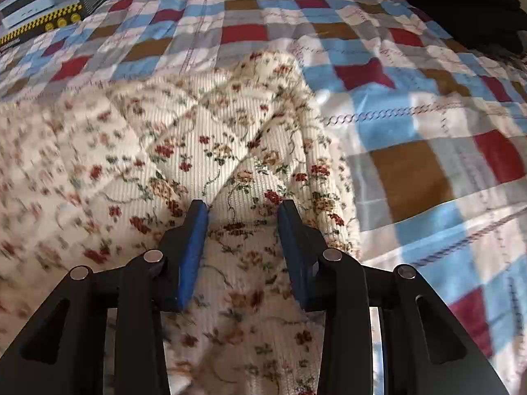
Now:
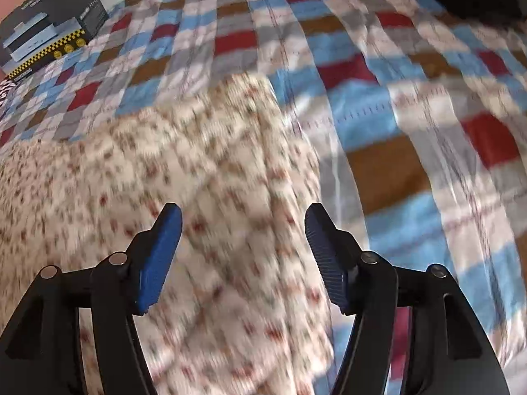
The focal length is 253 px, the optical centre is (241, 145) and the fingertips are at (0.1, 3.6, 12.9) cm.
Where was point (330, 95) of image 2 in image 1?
[351, 93]
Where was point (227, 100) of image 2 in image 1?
[255, 76]
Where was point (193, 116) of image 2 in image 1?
[215, 88]
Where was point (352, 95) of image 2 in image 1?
[372, 97]
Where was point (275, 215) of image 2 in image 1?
[317, 211]
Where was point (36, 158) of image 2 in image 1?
[9, 115]
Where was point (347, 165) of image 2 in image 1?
[371, 164]
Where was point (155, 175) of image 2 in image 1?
[167, 148]
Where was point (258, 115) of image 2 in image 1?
[291, 95]
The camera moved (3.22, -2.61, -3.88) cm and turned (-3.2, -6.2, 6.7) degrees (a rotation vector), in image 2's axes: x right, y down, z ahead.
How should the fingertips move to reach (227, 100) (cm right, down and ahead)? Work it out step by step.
In image 1: (255, 76)
Lens distortion: small
Corrected for the turn = (255, 76) rotated by (3.2, 6.2, -6.7) degrees = (274, 57)
Shift in x = 274 - 227 = 47 px
Pixels from centre = 274 - 241 = 33 px
Depth = (focal length * move right - pixels from centre * move ahead) / shift = (253 * 3.22 - 33 * (-3.88)) / 47 = (814.66 - (-128.04)) / 47 = 942.7 / 47 = 20.1 cm
Right of the camera = (x - centre x) * depth / focal length = (227 - 241) * 20.1 / 253 = -1.1 cm
Down from the camera = (y - centre y) * depth / focal length = (100 - 145) * 20.1 / 253 = -3.6 cm
From the fingertips = (right, down, depth) - fingertips = (-1.1, -3.6, 20.1) - (0.1, 3.6, 12.9) = (-1.2, -7.2, 7.2) cm
Between the fingers? no
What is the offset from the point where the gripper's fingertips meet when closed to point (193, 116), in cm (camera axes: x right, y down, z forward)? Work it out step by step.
In image 1: (215, 88)
Lens distortion: small
Corrected for the turn = (215, 88) rotated by (3.2, 6.2, -6.7) degrees = (235, 75)
Shift in x = 235 - 193 = 42 px
Pixels from centre = 235 - 241 = -6 px
Depth = (focal length * move right - pixels from centre * move ahead) / shift = (253 * 3.22 - (-6) * (-3.88)) / 42 = (814.66 - 23.28) / 42 = 791.38 / 42 = 18.8 cm
Right of the camera = (x - centre x) * depth / focal length = (193 - 241) * 18.8 / 253 = -3.6 cm
Down from the camera = (y - centre y) * depth / focal length = (116 - 145) * 18.8 / 253 = -2.2 cm
From the fingertips = (right, down, depth) - fingertips = (-3.6, -2.2, 18.8) - (0.1, 3.6, 12.9) = (-3.7, -5.8, 5.9) cm
Between the fingers? no
